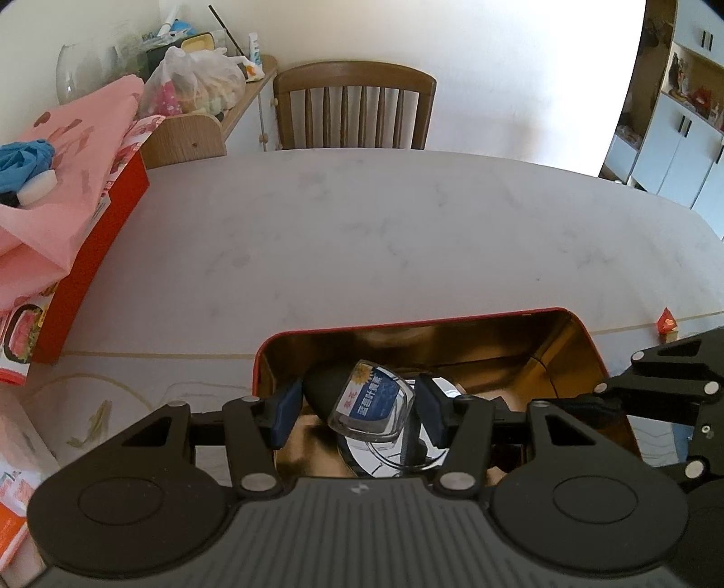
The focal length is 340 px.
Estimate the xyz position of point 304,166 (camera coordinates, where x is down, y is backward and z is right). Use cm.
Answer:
(-16.5, -39.0, -6.5)

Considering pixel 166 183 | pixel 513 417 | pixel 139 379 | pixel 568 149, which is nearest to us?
pixel 513 417

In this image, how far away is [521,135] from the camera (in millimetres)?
1011

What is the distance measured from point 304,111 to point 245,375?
89.0 centimetres

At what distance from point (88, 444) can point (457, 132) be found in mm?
1199

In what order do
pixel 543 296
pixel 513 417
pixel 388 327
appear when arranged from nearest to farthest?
pixel 513 417 → pixel 388 327 → pixel 543 296

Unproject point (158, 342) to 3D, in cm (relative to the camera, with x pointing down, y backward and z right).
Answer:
(3.1, -22.5, -15.2)

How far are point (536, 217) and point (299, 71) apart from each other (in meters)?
0.758

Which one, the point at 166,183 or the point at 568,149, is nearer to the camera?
the point at 166,183

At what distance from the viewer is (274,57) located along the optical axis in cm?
78.1

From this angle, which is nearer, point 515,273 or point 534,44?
point 515,273

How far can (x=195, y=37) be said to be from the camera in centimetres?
51.3

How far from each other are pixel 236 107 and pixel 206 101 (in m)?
0.083

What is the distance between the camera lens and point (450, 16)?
700 millimetres

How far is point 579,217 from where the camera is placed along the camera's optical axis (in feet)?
1.158

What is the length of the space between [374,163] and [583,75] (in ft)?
3.566

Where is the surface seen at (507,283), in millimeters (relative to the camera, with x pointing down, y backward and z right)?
(-15, -274, 129)

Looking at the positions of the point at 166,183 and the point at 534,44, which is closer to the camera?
the point at 166,183

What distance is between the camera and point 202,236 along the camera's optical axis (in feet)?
0.993

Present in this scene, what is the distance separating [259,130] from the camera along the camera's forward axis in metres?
0.649

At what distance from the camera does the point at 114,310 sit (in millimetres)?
242

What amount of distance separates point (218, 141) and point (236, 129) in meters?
0.087

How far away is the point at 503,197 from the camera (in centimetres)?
36.3
